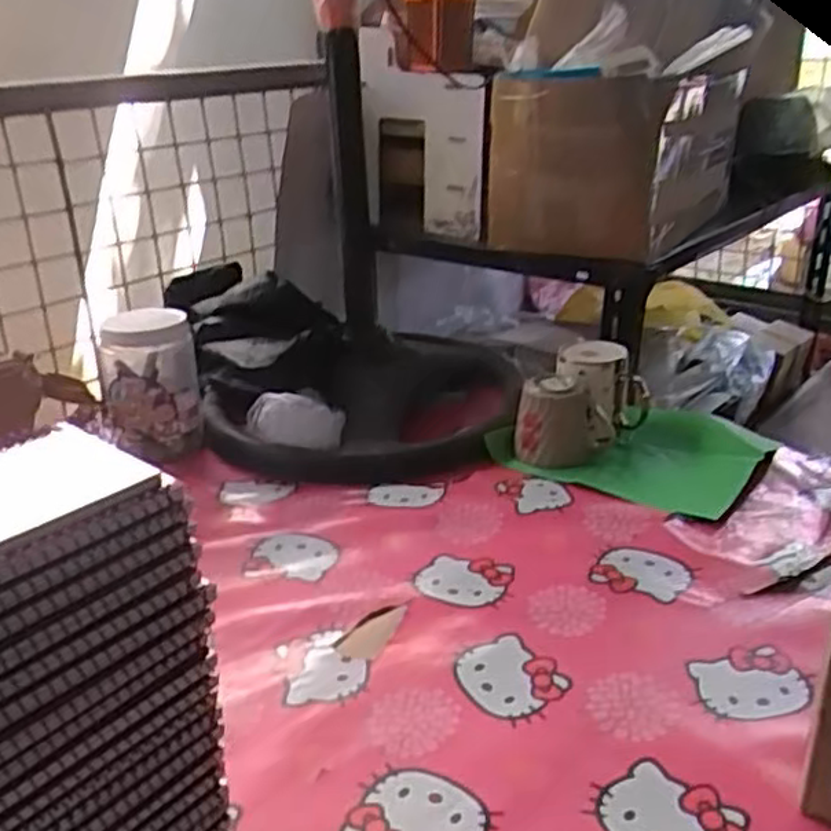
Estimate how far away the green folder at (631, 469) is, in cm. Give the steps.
Edges: (488, 434), (747, 486)
Physical size ≈ 29.0 cm
Apparent size = √((747 − 488)² + (486 − 434)²) = 264 px
Focal length ≈ 870 px
Depth = focal length × physical size ÷ apparent size = 870 × 29.0 ÷ 264 = 95.6 cm
